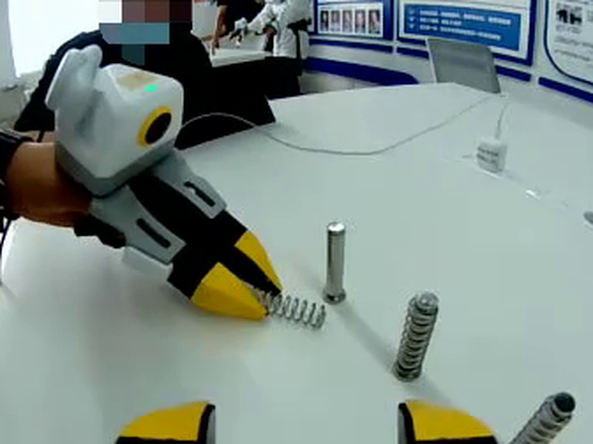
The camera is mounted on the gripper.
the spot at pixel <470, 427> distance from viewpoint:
8 centimeters
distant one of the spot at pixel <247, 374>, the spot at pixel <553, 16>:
The spot at pixel <553, 16>
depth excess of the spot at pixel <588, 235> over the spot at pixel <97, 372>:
11 centimeters
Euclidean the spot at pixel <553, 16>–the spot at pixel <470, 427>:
233 centimeters
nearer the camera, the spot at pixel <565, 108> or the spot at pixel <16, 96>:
The spot at pixel <565, 108>
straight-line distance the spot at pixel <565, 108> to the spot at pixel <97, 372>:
234 centimeters
